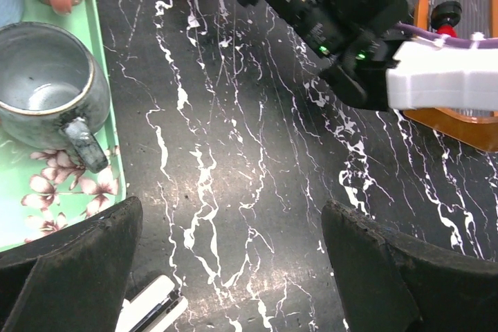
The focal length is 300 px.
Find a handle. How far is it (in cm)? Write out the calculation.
Position in the image: (77, 131)
Opposite edges: (71, 122), (102, 169)
Apparent size = sqrt((102 - 71)^2 + (169 - 122)^2) = 56 px
Real size: about 4.4 cm
Depth = focal length * real size / apparent size = 300 * 4.4 / 56 = 23.6 cm
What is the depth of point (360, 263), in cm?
10.3
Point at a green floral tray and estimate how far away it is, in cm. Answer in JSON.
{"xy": [24, 191], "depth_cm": 28.0}
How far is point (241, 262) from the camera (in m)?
0.331
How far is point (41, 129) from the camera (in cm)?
23.3
